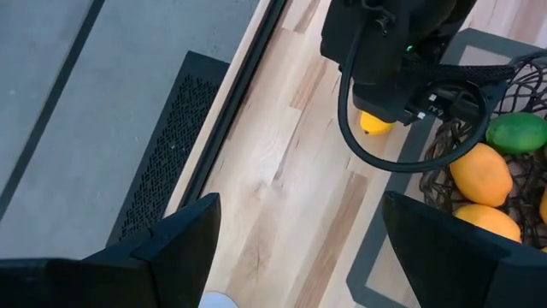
Operator: From the camera's view, if the gripper moved a little leftward, would the space between it and the lemon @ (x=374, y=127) get larger or smaller? Return JSON.
Robot: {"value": "larger"}
Operator: If the image were rotated 90 degrees counterclockwise, would the yellow fruit @ (x=479, y=171) be below or above the lemon? Return JSON.
Robot: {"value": "above"}
